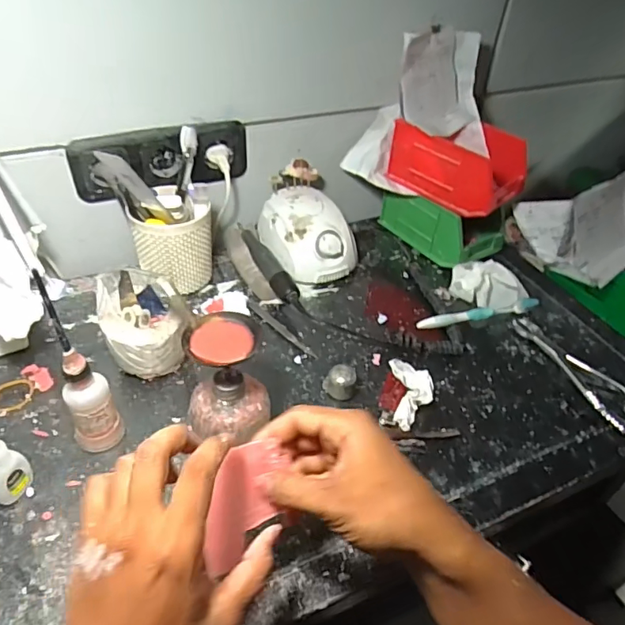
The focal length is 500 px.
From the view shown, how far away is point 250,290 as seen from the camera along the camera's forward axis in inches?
25.90

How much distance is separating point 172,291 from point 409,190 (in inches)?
15.74

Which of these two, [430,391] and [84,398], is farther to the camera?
[430,391]

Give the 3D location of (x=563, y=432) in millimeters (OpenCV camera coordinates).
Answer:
(258, 123, 516)

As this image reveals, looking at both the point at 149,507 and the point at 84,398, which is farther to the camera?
the point at 84,398

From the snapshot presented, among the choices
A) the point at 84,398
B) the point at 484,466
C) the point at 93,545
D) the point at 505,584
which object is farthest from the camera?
the point at 484,466

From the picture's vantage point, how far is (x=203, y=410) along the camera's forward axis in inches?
18.04

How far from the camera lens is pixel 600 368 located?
58.0 centimetres

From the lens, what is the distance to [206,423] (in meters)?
0.452

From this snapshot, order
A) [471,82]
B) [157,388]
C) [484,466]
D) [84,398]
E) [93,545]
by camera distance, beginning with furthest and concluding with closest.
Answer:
[471,82]
[157,388]
[484,466]
[84,398]
[93,545]

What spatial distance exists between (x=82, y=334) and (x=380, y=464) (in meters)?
0.411

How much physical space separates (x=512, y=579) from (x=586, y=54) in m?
0.941

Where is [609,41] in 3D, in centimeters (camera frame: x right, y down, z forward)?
(52.5, -47.9, 88.8)

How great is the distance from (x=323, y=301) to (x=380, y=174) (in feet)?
0.697

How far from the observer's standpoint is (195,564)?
0.276m

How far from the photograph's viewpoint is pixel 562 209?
66.9cm

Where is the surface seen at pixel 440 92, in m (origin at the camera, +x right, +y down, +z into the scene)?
(0.169, -0.291, 0.665)

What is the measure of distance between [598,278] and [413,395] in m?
0.370

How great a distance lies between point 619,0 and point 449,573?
0.972 meters

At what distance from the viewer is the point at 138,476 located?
0.958 ft

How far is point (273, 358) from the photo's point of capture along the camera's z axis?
22.51 inches

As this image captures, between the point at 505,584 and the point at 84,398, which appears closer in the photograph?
the point at 505,584

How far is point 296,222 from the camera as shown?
657mm
